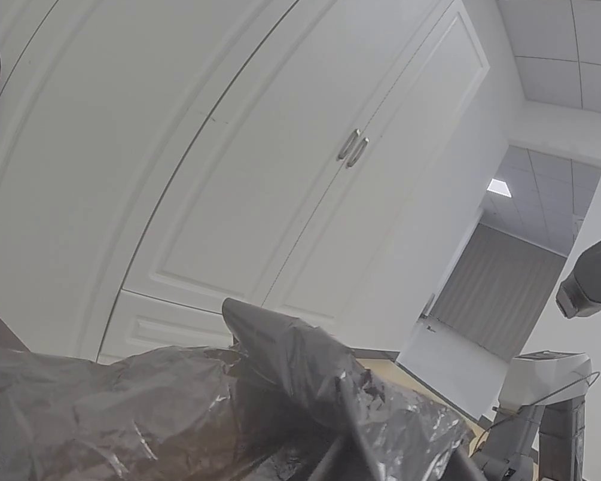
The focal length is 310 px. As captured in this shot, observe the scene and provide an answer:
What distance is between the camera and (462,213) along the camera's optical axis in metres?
2.460

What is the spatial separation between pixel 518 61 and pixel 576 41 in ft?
2.088

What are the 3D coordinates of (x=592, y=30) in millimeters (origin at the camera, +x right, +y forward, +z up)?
(1876, 1218, 1506)

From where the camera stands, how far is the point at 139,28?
53.4cm

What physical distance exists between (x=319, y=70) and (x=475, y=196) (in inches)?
89.69

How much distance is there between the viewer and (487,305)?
532.5cm

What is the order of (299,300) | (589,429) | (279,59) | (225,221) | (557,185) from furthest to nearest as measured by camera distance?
(557,185), (589,429), (299,300), (225,221), (279,59)

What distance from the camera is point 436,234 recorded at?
233.5cm

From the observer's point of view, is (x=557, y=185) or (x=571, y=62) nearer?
(x=571, y=62)

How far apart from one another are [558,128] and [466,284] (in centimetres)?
407.1

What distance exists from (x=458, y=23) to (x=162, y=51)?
1.011m

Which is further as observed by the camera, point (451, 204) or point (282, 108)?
point (451, 204)

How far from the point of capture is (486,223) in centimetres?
549.8

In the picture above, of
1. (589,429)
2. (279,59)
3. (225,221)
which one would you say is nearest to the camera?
(279,59)

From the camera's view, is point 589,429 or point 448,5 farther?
point 589,429

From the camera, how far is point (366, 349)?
234.4 centimetres

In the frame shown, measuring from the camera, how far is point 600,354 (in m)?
1.362

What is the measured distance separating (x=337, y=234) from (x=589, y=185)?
12.467 feet

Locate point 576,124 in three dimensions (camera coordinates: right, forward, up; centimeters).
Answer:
(237.6, 191.6, 107.9)

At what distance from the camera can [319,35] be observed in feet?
2.344

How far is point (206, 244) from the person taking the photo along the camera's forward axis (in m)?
0.799

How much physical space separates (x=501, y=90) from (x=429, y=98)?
71.49 inches

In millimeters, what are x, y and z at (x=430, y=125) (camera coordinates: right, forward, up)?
(467, 1045, 439)
